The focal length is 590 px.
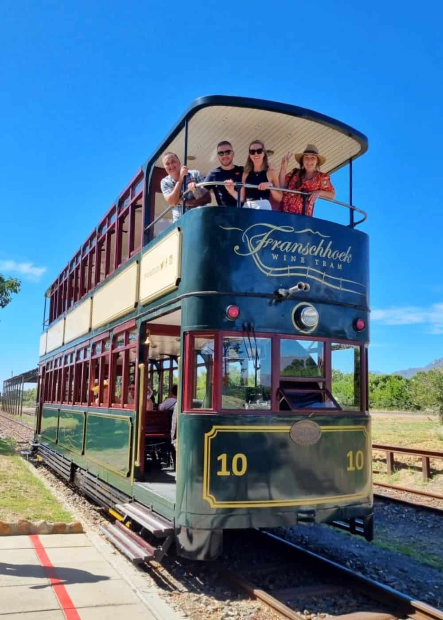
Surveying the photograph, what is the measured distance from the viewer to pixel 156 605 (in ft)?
16.0

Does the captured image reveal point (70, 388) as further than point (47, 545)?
Yes

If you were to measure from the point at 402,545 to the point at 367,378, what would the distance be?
8.06ft

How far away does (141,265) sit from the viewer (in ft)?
23.8

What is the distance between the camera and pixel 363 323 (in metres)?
6.16

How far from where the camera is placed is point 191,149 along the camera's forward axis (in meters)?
7.30

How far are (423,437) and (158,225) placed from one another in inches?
523

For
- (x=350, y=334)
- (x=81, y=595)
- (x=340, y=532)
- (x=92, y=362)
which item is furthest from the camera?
(x=92, y=362)

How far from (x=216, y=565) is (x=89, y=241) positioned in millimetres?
6696

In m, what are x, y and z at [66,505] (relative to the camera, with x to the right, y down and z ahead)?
(-2.49, 3.13, 9.47)

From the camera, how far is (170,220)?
8070 mm

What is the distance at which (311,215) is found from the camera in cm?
641

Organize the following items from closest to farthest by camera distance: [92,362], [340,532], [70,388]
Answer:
[340,532] → [92,362] → [70,388]

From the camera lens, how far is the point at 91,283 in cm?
1046

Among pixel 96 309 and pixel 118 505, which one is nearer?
pixel 118 505

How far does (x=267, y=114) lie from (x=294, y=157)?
3.80 feet

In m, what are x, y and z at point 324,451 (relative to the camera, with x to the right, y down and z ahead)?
(0.97, 1.33, 5.53)

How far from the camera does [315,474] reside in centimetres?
544

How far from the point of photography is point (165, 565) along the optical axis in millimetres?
6031

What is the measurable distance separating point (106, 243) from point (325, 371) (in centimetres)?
498

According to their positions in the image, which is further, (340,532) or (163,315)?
(340,532)

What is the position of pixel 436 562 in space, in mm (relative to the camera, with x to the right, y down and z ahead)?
(2368, 2788, 6504)

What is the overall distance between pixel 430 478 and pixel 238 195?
827cm
